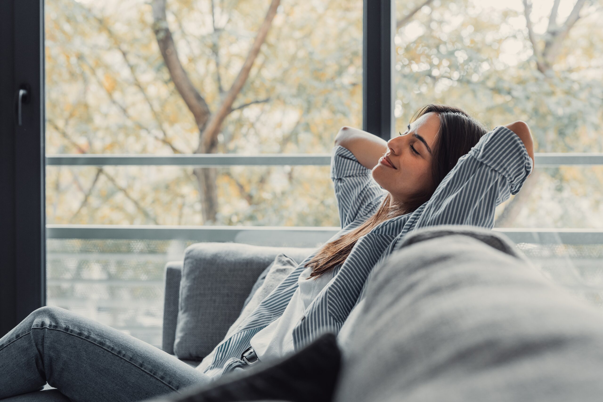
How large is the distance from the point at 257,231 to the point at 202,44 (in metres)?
1.02

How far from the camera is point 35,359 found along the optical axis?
3.20ft

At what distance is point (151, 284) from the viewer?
222 cm

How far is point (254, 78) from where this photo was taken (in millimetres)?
2270

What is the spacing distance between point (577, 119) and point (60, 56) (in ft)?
8.01

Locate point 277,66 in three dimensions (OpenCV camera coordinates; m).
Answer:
(-0.12, -0.67, 2.22)

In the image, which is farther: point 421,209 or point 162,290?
point 162,290

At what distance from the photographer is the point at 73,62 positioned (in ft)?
7.16

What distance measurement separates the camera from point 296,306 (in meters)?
1.18

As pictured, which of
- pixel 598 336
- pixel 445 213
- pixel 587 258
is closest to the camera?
pixel 598 336

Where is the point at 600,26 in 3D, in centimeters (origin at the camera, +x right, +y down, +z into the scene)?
(135, -78, 201)

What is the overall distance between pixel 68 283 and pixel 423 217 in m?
1.92

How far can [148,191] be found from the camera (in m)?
2.31

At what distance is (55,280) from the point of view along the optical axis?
2.19 metres

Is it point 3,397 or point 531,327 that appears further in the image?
point 3,397

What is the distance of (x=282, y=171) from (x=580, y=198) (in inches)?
54.7

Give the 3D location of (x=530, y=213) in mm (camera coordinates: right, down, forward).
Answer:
(1050, 59, 2043)

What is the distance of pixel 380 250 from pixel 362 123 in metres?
0.97

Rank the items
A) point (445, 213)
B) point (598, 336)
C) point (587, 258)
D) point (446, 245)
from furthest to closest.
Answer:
point (587, 258) > point (445, 213) > point (446, 245) > point (598, 336)

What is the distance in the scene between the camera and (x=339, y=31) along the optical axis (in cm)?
206

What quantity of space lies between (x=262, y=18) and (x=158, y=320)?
159 centimetres

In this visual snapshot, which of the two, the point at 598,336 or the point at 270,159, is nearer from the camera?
the point at 598,336

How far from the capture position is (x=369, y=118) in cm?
188
